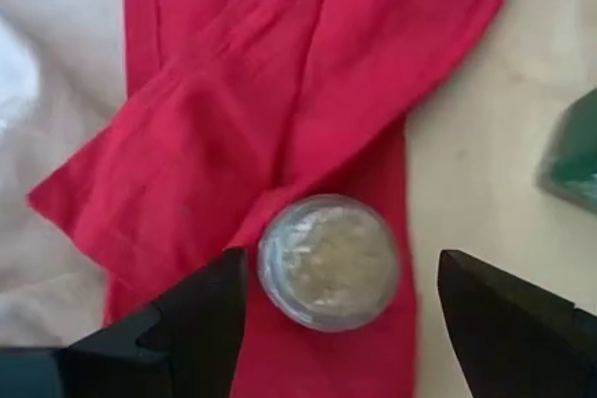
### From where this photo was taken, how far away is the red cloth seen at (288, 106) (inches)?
7.1 inches

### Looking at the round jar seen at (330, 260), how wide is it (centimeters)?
4.1 centimeters

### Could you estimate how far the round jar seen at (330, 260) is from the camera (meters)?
0.124 meters

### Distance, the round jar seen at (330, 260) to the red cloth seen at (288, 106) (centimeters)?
7.9 centimeters

